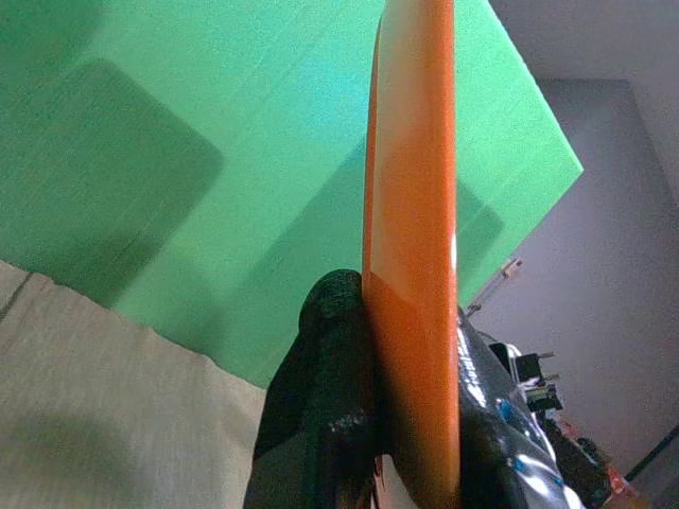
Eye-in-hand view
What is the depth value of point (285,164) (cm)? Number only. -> 42.3
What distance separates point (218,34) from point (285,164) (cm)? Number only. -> 12.5
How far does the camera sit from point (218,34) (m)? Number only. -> 0.356
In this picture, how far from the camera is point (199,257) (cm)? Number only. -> 42.7
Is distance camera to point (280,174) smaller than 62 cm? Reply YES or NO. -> YES
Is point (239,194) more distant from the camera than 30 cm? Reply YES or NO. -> YES
